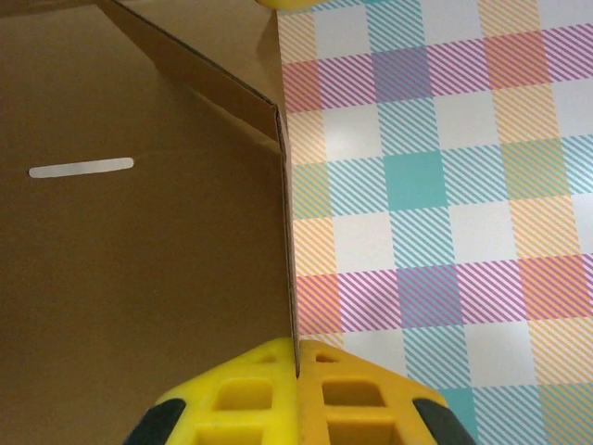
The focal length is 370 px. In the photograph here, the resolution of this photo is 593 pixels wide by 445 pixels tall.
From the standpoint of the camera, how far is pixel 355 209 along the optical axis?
0.560 m

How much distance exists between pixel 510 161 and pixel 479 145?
0.167 ft

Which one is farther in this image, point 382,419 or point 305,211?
point 305,211

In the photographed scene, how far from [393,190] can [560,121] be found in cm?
26.9

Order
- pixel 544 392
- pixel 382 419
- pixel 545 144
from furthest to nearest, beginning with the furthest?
pixel 545 144 > pixel 544 392 > pixel 382 419

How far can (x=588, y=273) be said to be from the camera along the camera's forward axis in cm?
51.4

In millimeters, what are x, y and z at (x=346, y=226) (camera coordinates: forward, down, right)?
(558, 4, 84)

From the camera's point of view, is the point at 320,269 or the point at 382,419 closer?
the point at 382,419

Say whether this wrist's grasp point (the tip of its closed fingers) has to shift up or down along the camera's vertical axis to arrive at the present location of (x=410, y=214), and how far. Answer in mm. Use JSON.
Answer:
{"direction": "up", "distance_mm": 49}

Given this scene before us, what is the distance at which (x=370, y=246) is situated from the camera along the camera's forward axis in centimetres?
55.2

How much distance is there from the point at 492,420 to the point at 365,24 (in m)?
0.631

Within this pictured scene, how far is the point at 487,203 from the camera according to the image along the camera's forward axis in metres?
0.541

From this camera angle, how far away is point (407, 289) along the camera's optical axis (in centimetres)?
53.9

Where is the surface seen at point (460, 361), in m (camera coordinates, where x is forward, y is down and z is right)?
(0.519, 0.197, 0.243)

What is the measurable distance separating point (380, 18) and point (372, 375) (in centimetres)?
65.2

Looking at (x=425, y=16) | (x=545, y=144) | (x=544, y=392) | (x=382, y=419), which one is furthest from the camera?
(x=425, y=16)

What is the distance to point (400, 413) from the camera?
6.1 centimetres

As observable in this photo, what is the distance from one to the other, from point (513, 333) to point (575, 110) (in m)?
0.346

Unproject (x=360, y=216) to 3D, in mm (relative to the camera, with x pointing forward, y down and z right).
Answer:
(558, -11, 105)

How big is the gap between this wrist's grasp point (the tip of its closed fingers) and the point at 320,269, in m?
0.465

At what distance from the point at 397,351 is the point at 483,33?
0.512m

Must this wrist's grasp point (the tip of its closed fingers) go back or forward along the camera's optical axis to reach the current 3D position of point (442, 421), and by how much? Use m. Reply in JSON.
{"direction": "back", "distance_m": 0.034}

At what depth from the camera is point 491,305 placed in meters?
0.524

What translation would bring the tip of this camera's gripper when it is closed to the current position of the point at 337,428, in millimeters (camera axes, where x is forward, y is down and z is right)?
(-34, -2, 6)

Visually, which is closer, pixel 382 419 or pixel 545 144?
pixel 382 419

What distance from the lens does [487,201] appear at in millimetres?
542

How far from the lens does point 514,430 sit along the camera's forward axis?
0.501 metres
